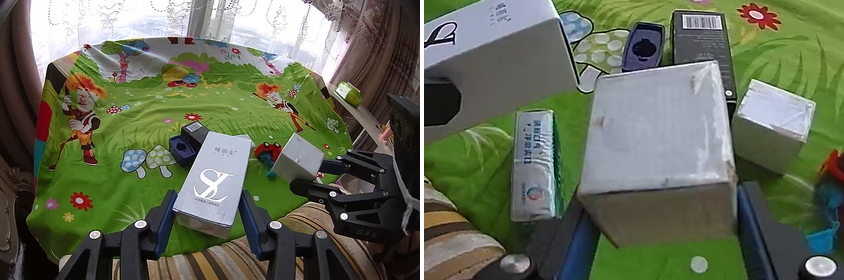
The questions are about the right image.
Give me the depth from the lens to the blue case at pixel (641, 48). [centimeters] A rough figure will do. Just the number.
29
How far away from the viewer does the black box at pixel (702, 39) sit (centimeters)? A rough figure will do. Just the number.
27
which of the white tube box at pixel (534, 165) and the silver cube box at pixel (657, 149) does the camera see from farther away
white tube box
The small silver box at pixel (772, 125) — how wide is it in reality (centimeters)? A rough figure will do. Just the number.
4
